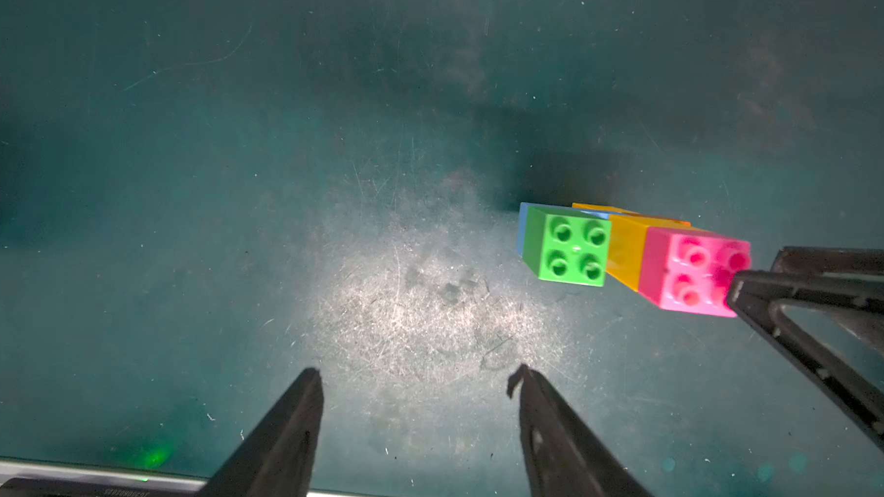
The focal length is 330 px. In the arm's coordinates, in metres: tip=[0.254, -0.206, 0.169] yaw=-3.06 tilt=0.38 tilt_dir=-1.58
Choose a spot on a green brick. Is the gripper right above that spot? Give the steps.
Green brick: at (565, 245)
Where the gripper would land: (412, 256)
Error right in the image ≈ 0.086 m
Error up in the image ≈ 0.021 m
Image right, in the arm's axes = (cos(yaw), sin(yaw)) = (cos(-3.06), sin(-3.06)) = (-0.997, -0.082)
Image up, in the arm's axes = (-sin(yaw), cos(yaw)) = (0.082, -0.997)
Move = error right × image right + error up × image up = 0.086 × (-0.997, -0.082) + 0.021 × (0.082, -0.997) = (-0.084, -0.028) m
Goal = tip + move = (0.254, -0.206) + (-0.084, -0.028) = (0.170, -0.234) m
Distance to move = √((-0.084)² + (-0.028)²) = 0.089 m
Lined up (within 0.02 m)? 0.089 ≥ 0.02, so no
